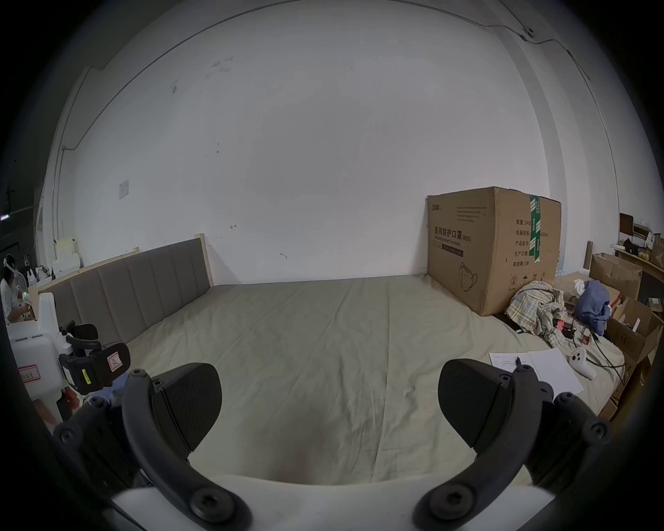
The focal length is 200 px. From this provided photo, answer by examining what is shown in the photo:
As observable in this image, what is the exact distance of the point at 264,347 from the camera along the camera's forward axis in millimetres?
572

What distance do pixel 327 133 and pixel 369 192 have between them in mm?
444

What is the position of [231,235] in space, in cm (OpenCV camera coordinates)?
(-66.9, -20.3, 119.2)

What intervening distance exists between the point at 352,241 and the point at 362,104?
0.87m

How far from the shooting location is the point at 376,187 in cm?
107.2

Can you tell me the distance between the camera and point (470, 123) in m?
0.87

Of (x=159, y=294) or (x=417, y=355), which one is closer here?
(x=417, y=355)

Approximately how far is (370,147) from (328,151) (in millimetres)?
249

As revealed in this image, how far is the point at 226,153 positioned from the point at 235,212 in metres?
0.42

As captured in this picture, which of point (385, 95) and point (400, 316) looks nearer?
point (400, 316)

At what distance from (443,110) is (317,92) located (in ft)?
2.71

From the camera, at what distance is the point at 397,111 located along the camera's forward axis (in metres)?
0.92

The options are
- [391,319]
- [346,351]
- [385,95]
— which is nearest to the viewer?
[346,351]

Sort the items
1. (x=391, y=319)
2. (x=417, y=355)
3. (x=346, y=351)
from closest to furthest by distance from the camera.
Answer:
(x=417, y=355)
(x=346, y=351)
(x=391, y=319)

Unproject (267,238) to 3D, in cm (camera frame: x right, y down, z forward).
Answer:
(-40.5, -17.4, 118.5)

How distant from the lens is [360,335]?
61.0cm

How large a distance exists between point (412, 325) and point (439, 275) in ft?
1.71

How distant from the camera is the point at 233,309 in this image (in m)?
0.85

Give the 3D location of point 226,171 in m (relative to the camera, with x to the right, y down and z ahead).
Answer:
(-0.699, -0.626, 1.081)

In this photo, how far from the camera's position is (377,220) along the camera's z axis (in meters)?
1.12

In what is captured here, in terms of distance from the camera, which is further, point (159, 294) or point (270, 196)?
point (270, 196)

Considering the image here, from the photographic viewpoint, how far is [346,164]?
3.424 ft

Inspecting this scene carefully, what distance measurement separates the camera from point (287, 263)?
48.02 inches
